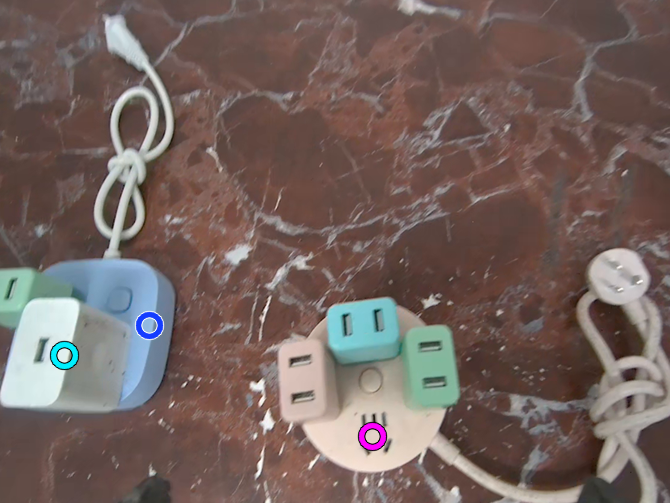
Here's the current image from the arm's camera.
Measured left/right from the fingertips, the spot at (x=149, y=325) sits 5.9 inches to the left.
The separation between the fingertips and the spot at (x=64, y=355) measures 8.1 inches.
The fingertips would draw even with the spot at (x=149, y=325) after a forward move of 6.9 inches.
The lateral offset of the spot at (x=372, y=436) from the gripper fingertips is 0.2 inches to the right.
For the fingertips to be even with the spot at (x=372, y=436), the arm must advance 4.7 inches.
